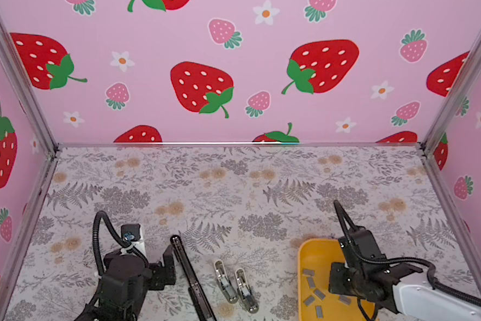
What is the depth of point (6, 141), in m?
1.034
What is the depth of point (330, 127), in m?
1.226
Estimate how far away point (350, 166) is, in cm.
119.3
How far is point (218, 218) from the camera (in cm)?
107.3
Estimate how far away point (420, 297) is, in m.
0.590
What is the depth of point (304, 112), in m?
1.187
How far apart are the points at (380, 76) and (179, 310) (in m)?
0.813
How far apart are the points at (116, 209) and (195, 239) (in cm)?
24.4
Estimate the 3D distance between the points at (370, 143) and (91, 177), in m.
0.872
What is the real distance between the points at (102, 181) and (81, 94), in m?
0.253
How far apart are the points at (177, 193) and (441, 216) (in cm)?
72.9
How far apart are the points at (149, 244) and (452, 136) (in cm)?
94.7
